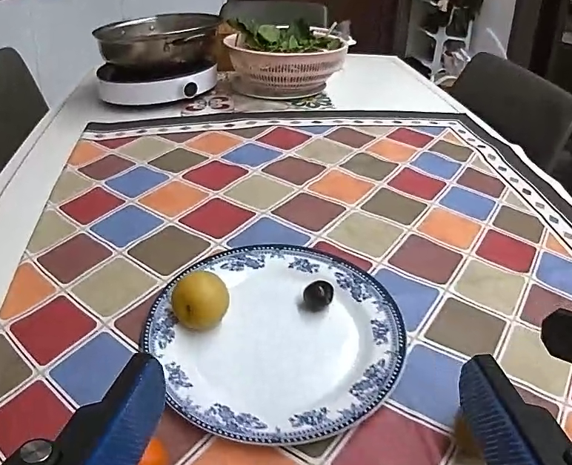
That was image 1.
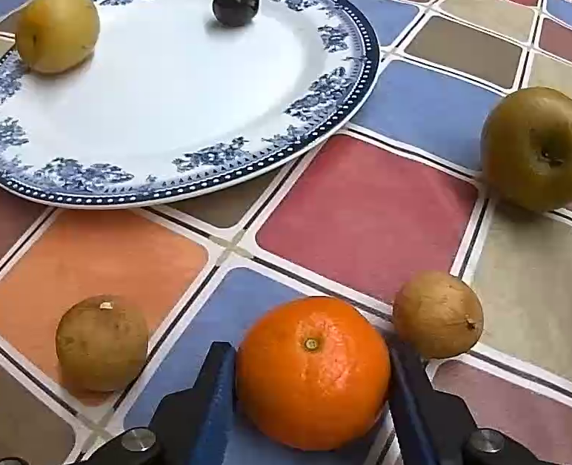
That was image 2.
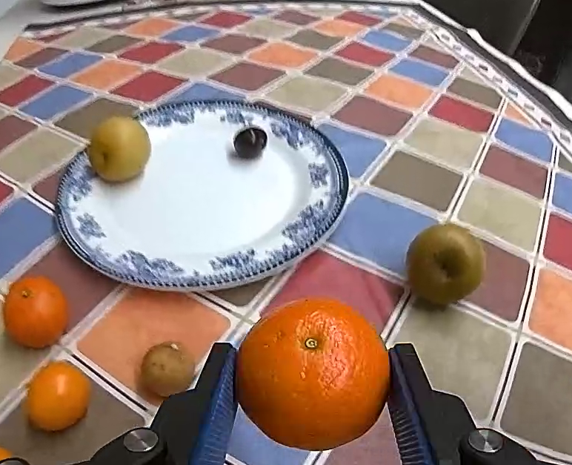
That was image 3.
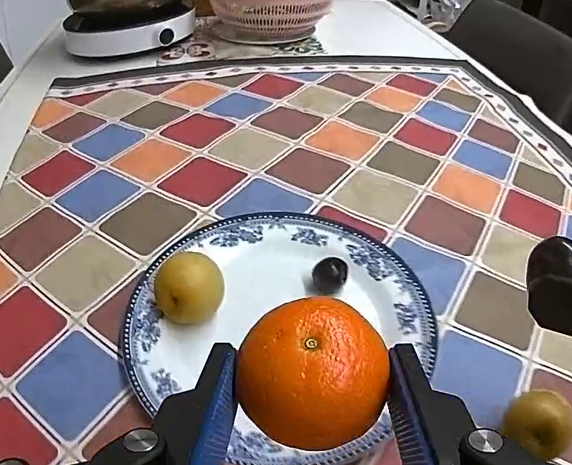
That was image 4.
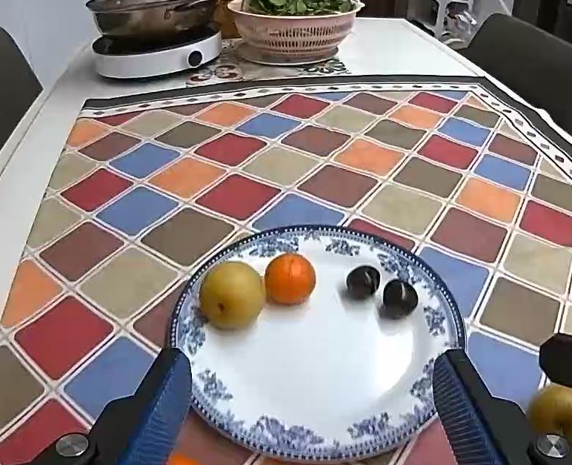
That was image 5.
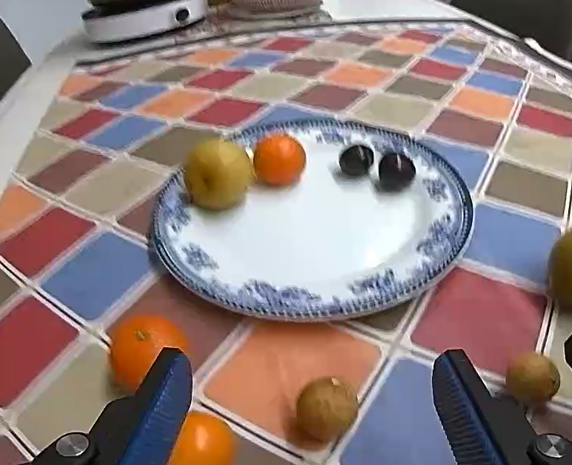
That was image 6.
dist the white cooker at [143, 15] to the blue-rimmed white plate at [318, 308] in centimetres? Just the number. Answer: 67.1
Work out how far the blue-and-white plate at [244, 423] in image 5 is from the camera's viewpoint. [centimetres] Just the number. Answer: 26.7
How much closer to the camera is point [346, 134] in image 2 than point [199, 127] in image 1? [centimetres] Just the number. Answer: 55.3
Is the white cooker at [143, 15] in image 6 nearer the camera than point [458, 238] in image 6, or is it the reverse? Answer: point [458, 238] in image 6
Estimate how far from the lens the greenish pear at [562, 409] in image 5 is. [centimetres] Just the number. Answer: 22.9
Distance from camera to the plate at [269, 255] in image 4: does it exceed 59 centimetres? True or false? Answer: False
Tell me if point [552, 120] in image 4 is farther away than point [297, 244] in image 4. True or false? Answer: True
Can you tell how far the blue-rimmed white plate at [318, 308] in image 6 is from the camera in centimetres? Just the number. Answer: 23.3
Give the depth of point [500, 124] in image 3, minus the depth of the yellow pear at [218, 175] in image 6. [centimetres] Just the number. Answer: 15.5
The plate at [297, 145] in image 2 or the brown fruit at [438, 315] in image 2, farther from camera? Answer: plate
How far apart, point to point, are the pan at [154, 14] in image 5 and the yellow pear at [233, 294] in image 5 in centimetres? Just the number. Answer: 57.8
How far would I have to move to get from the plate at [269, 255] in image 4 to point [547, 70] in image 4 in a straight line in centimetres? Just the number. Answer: 65.0
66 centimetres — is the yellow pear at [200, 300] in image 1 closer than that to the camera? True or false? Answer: True
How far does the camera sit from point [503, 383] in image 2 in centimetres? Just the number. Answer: 12.7
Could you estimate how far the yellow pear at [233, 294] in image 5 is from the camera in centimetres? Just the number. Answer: 31.5
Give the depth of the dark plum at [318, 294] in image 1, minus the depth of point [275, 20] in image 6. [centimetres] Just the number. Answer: -37.6
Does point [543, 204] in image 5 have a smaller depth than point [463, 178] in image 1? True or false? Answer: True
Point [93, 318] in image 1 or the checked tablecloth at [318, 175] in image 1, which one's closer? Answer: point [93, 318] in image 1
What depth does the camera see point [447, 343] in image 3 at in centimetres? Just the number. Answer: 25.1
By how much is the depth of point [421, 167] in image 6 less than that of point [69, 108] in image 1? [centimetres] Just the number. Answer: 49.9
